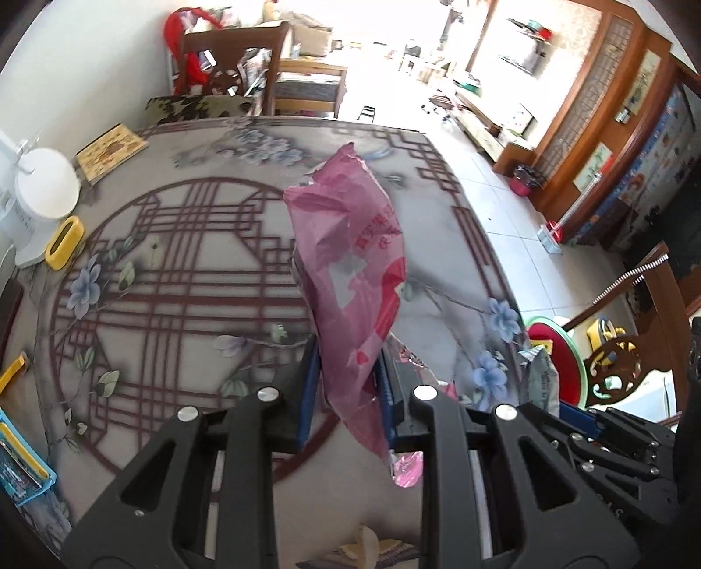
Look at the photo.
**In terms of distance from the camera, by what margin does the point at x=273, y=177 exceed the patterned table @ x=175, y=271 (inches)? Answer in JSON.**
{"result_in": 4.6}

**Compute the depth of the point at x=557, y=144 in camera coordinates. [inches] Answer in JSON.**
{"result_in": 64.7}

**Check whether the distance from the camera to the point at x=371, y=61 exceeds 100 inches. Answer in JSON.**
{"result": true}

